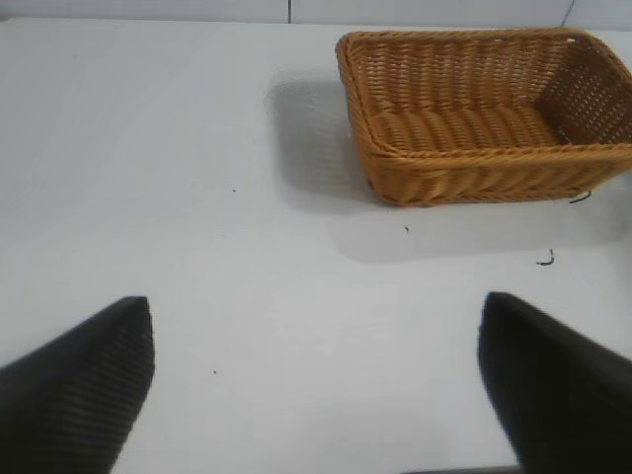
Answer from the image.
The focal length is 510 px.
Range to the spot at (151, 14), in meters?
I'd estimate 0.659 m.

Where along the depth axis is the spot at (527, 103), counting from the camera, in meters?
0.575 m, roughly.

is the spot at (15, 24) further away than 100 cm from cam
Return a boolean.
False

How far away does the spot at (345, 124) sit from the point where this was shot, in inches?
Looks like 21.8 in.

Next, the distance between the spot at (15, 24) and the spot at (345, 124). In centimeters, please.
They're about 43.2 cm apart.

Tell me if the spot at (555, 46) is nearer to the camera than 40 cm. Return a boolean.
False

